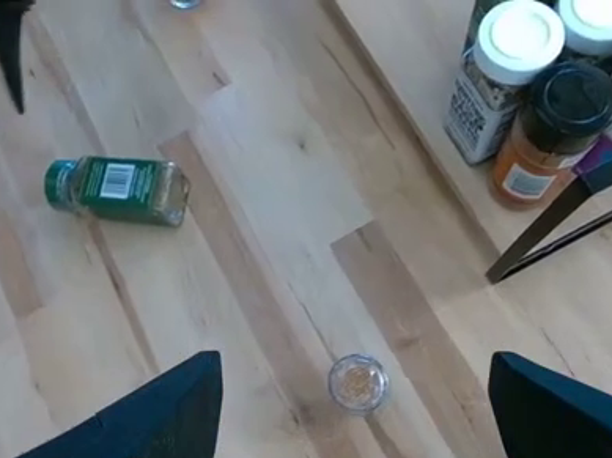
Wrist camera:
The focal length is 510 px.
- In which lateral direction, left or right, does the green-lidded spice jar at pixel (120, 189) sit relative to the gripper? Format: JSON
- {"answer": "left"}
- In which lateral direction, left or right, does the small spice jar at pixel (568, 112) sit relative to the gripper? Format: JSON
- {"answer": "right"}
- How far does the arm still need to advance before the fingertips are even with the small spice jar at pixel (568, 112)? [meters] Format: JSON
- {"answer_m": 0.180}
